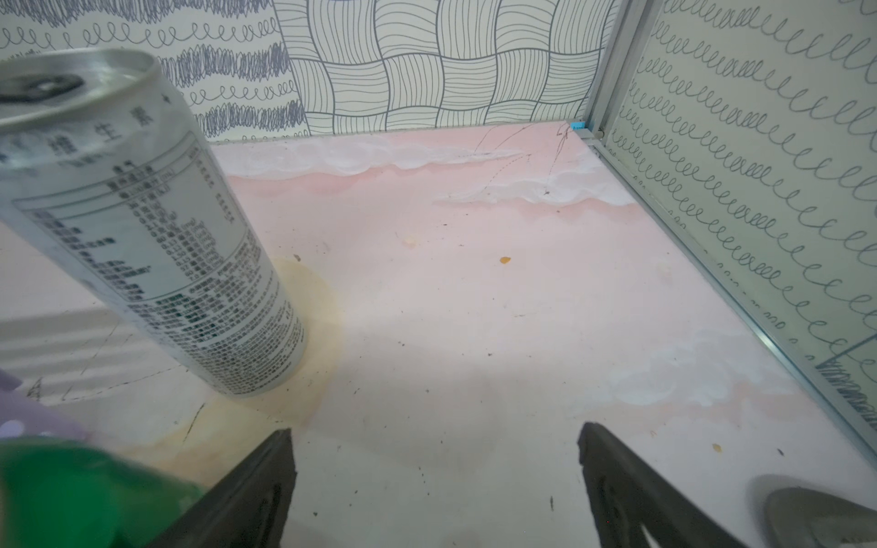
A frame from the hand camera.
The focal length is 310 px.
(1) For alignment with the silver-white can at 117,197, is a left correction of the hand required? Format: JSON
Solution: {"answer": true}
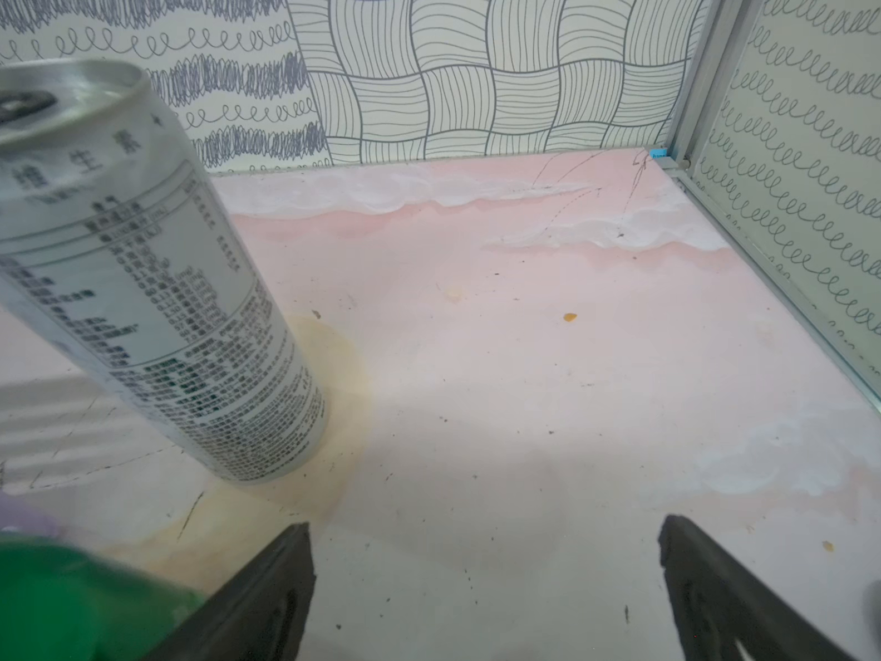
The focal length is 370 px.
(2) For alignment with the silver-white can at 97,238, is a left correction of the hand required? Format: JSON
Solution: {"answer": true}
